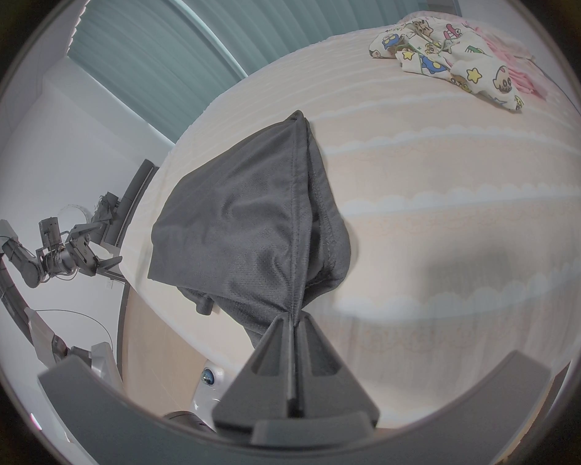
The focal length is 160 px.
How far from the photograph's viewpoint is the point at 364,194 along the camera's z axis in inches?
4.81

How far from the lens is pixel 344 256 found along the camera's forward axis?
0.103 meters

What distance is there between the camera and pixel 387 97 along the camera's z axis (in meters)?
0.151

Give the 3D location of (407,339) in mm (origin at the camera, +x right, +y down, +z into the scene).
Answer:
(70, 64, 71)

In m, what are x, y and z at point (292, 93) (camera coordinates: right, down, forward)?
(0.004, -0.304, 0.281)

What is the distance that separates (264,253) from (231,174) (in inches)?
4.68

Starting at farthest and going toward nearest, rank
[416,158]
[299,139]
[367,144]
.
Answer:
1. [299,139]
2. [367,144]
3. [416,158]

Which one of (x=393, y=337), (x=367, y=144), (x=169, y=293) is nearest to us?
(x=393, y=337)

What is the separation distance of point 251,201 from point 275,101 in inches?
12.13

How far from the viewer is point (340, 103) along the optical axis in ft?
0.612

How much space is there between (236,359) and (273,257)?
10.2cm

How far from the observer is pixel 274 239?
12.0 centimetres

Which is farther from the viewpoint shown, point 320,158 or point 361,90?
point 361,90

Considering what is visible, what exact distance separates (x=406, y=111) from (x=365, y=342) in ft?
0.751

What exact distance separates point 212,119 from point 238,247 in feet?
2.389

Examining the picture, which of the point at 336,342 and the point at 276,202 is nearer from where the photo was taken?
the point at 336,342

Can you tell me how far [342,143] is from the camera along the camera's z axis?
0.508ft

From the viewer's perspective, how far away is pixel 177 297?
0.183 metres

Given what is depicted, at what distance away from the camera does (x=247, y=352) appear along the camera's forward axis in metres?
0.113

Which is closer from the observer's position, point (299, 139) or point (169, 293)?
point (299, 139)

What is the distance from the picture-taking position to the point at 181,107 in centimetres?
137.3

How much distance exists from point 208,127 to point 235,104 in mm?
142

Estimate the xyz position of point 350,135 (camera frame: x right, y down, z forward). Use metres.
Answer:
(0.067, -0.107, 0.154)
